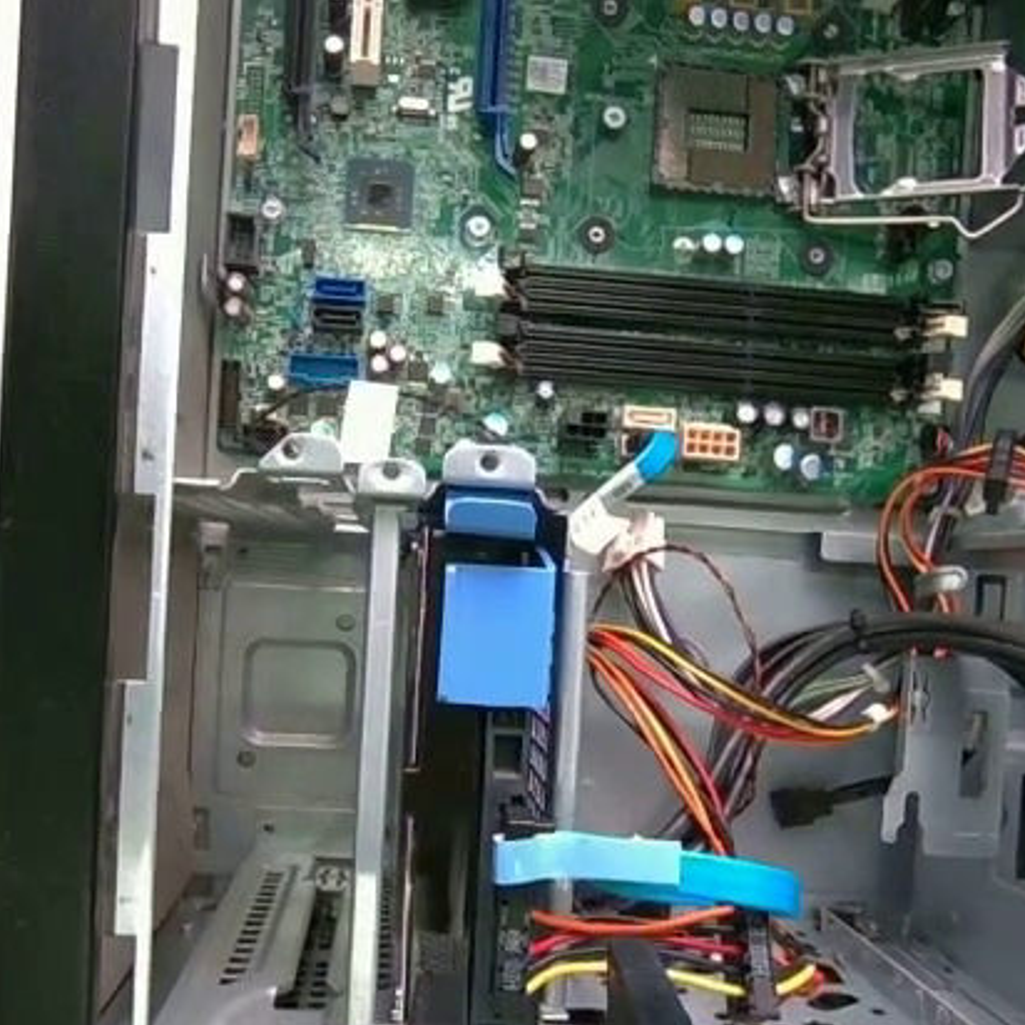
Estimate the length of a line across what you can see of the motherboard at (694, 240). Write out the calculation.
Real size ≈ 24.4 cm
Opposite edges: (225, 221), (956, 252)
Size in pixels = √((956 − 225)² + (252 − 221)²) = 732 px
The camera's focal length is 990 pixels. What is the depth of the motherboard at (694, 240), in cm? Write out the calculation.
Depth = focal length × real size / size in pixels = 990 × 24.4 / 732 = 33.0 cm
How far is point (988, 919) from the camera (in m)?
0.30
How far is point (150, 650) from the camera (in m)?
0.17
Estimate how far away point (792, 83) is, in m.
0.33
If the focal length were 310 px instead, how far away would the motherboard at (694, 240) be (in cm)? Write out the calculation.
Depth = focal length × real size / size in pixels = 310 × 24.4 / 732 = 10.3 cm
